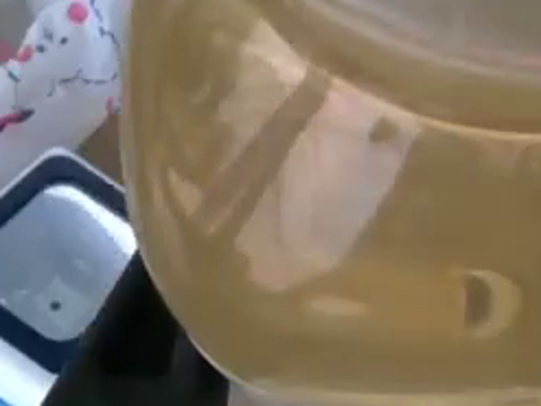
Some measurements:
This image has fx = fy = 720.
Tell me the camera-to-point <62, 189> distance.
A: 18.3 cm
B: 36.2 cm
B

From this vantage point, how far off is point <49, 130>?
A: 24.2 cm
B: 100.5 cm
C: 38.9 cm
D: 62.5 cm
C

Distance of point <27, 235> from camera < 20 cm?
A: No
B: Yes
A

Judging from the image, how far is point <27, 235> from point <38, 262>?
1.4 cm.

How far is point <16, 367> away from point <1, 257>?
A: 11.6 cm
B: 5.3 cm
B

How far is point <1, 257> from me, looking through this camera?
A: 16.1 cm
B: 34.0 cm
B

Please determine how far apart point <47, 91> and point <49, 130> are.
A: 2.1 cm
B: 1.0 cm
A

